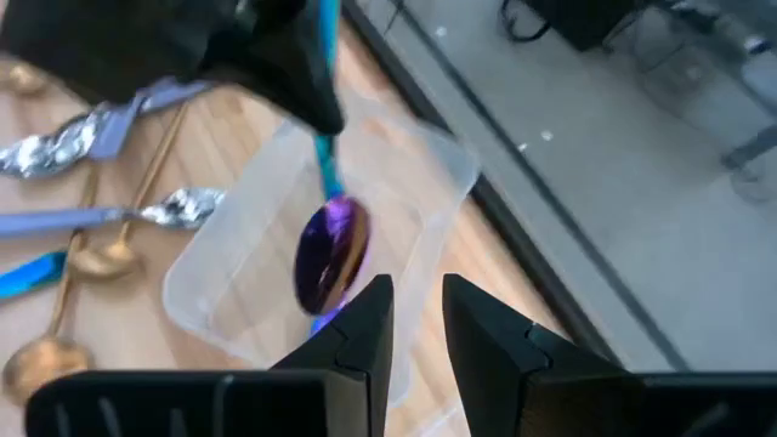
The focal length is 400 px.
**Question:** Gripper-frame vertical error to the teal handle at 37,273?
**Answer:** 6.3 cm down

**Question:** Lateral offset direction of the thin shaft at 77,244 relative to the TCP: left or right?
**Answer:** Left

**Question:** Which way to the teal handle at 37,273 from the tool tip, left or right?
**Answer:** Left

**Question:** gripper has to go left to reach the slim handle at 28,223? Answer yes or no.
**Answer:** Yes

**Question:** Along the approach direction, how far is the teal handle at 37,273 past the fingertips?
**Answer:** Around 12.4 cm

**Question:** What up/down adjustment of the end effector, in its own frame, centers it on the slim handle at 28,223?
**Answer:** 3.5 cm down

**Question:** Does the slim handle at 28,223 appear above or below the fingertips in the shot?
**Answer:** Above

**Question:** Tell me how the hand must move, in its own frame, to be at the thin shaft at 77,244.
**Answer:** 22.0 cm left / 5.2 cm down / 14.4 cm forward

